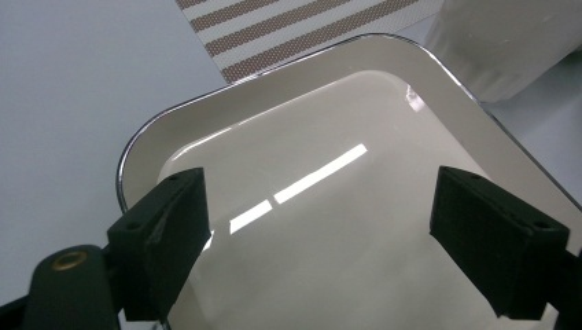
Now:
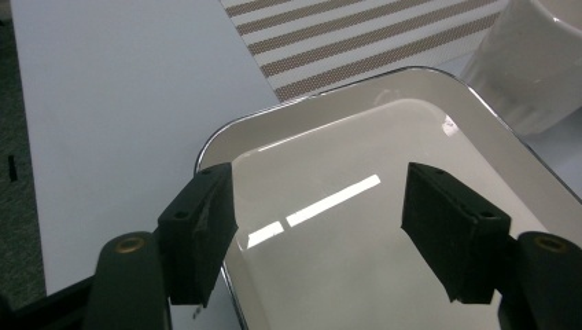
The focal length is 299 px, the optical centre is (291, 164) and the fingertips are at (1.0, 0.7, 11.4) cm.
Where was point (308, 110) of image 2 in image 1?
[255, 91]
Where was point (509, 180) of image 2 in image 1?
[476, 154]
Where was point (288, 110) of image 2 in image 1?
[231, 93]
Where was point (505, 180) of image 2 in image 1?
[472, 155]
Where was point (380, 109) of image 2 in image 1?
[338, 83]
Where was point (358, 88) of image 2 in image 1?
[313, 62]
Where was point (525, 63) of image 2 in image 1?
[488, 24]
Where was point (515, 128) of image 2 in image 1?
[482, 96]
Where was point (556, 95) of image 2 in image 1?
[523, 58]
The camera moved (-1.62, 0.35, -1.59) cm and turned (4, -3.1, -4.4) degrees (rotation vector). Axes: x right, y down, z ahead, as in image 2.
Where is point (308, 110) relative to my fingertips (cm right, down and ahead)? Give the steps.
Match in image 1: (255, 91)
Lens distortion: small
Without the rotation = (255, 91) rotated by (-4, 3.1, 4.4) degrees = (277, 111)
Disparity in x = 277 - 308 = -31 px
Pixels from centre = 277 - 291 = -14 px
Depth = (focal length * move right - pixels from centre * move ahead) / disparity = (299 * (-1.62) - (-14) * (-1.59)) / (-31) = (-484.38 - 22.26) / (-31) = -506.64 / (-31) = 16.3 cm
Right of the camera = (x - centre x) * depth / focal length = (308 - 291) * 16.3 / 299 = 0.9 cm
Down from the camera = (y - centre y) * depth / focal length = (110 - 164) * 16.3 / 299 = -2.9 cm
Offset = (right, down, depth) - fingertips = (0.9, -2.9, 16.3) - (1.0, 0.7, 11.4) = (-0.1, -3.6, 4.9) cm
Between the fingers? no
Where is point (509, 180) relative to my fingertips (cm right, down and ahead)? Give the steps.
Match in image 1: (476, 154)
Lens distortion: small
Without the rotation = (476, 154) rotated by (-4, 3.1, 4.4) degrees = (499, 190)
Disparity in x = 499 - 509 = -10 px
Pixels from centre = 499 - 291 = 208 px
Depth = (focal length * move right - pixels from centre * move ahead) / disparity = (299 * (-1.62) - 208 * (-1.59)) / (-10) = (-484.38 - (-330.72)) / (-10) = -153.66 / (-10) = 15.4 cm
Right of the camera = (x - centre x) * depth / focal length = (509 - 291) * 15.4 / 299 = 11.2 cm
Down from the camera = (y - centre y) * depth / focal length = (180 - 164) * 15.4 / 299 = 0.8 cm
Offset = (right, down, depth) - fingertips = (11.2, 0.8, 15.4) - (1.0, 0.7, 11.4) = (10.2, 0.1, 4.0) cm
Between the fingers? no
